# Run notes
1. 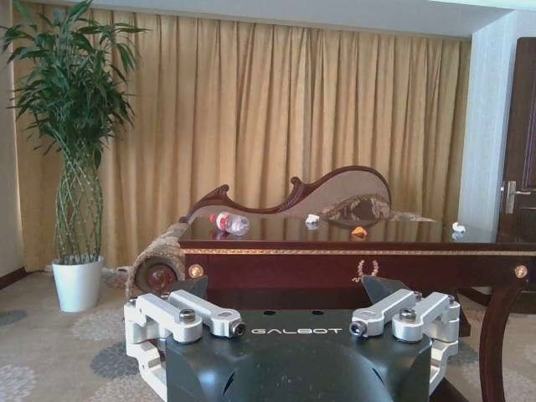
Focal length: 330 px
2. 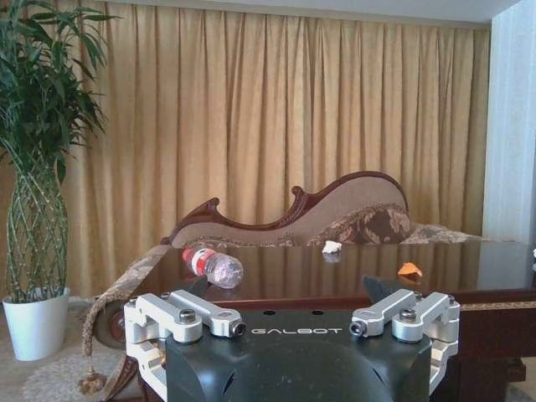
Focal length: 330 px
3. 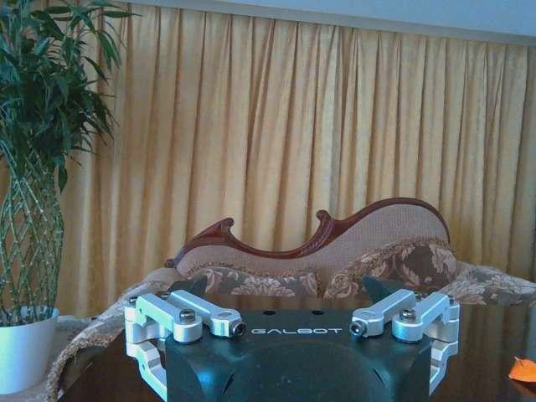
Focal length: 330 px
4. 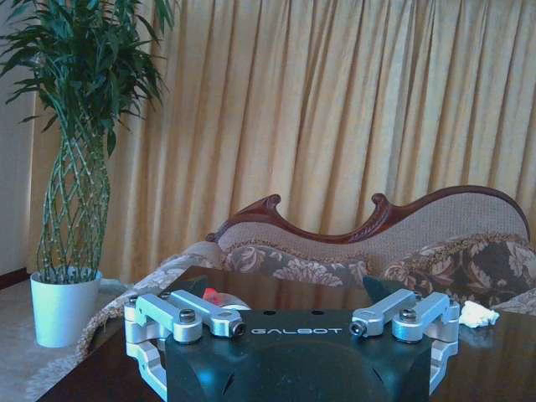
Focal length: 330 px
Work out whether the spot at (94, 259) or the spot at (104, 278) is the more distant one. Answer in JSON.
{"result": "spot at (104, 278)"}
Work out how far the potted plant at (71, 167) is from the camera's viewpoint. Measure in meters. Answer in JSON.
{"result_m": 1.67}
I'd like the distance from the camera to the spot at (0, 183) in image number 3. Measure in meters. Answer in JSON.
{"result_m": 2.29}
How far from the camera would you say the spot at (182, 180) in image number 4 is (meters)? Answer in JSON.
{"result_m": 2.34}
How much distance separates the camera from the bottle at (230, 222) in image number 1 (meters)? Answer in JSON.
{"result_m": 1.05}
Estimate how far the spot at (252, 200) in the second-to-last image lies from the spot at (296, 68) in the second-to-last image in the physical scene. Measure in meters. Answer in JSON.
{"result_m": 1.04}
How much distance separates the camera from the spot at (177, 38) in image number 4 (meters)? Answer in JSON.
{"result_m": 2.25}
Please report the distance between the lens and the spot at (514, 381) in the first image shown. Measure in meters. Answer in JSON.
{"result_m": 1.67}
